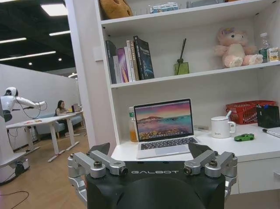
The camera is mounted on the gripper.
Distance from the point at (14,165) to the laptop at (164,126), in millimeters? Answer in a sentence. The estimated distance from the point at (14,165) to the laptop at (164,126) is 2883 millimeters.
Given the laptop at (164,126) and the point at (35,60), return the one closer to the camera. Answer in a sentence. Comparing the laptop at (164,126) and the point at (35,60), the smaller distance from the camera belongs to the laptop at (164,126).
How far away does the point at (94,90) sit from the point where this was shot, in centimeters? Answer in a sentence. The distance between the lens and the point at (94,90) is 119.4 centimeters.
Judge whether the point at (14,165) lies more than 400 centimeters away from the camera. No.
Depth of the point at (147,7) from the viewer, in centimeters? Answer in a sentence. In camera coordinates, the point at (147,7) has a depth of 112.0 centimeters.
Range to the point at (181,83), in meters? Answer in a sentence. From where the picture was taken, the point at (181,83) is about 1.177 meters away.
